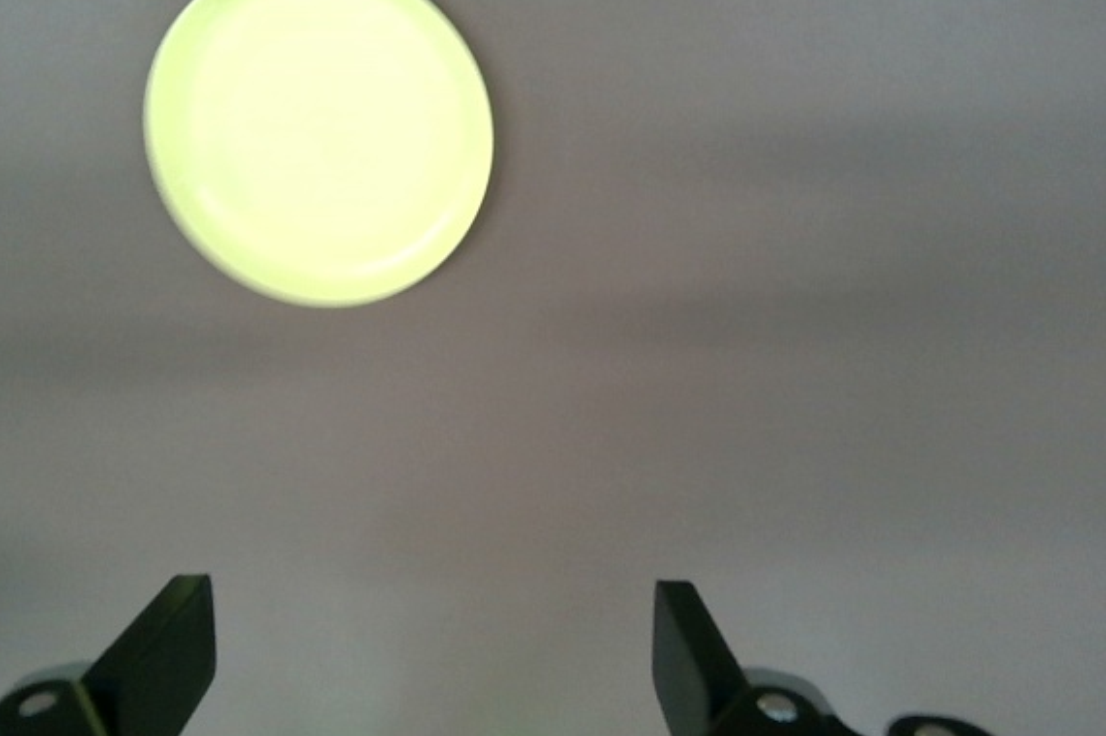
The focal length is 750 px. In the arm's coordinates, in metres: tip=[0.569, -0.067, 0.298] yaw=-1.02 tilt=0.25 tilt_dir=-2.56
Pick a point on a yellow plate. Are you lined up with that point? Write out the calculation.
Yellow plate: pixel (320, 138)
Going straight down, the gripper lands at: (462, 245)
Error right in the image ≈ -0.077 m
Error up in the image ≈ 0.064 m
Image right, in the arm's axes = (cos(yaw), sin(yaw)) = (cos(-1.02), sin(-1.02)) = (0.523, -0.852)
Image up, in the arm's axes = (-sin(yaw), cos(yaw)) = (0.852, 0.523)
Move = error right * image right + error up * image up = -0.077 * (0.523, -0.852) + 0.064 * (0.852, 0.523) = (0.014, 0.099) m
New position = tip + move = (0.569, -0.067) + (0.014, 0.099) = (0.583, 0.032) m
Length of the move = sqrt(0.014^2 + 0.099^2) = 0.100 m
Lined up (within 0.02 m)? 0.100 >= 0.02, so no
